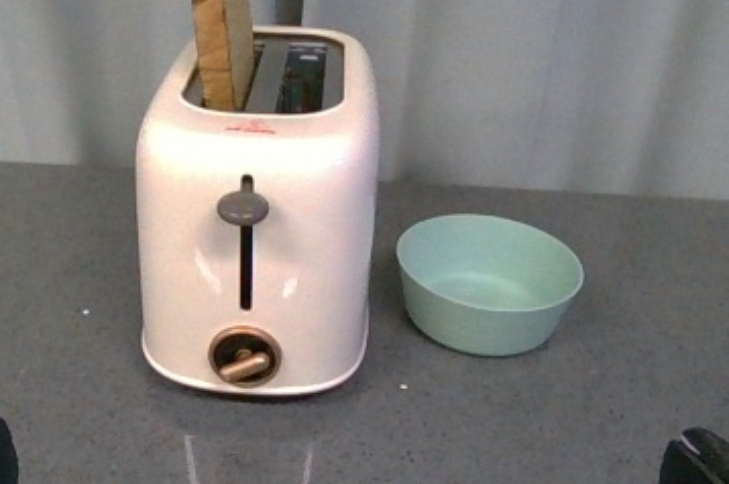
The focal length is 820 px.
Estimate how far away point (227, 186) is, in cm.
39.0
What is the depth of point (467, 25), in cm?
65.6
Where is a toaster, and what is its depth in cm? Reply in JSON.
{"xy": [257, 194], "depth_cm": 38.7}
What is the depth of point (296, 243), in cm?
40.2
